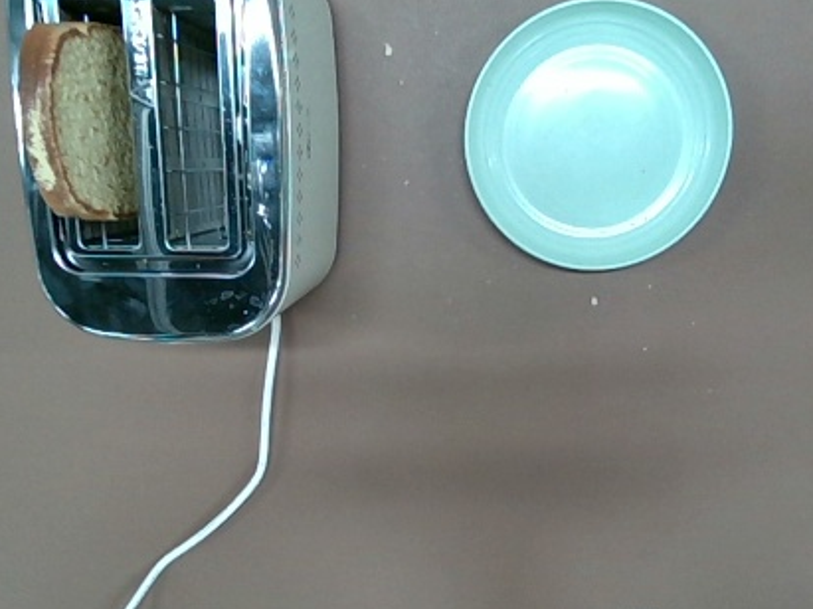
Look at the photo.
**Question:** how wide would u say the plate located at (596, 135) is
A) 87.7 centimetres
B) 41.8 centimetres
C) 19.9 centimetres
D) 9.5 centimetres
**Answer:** C) 19.9 centimetres

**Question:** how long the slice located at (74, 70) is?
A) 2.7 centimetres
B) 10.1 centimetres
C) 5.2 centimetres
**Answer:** B) 10.1 centimetres

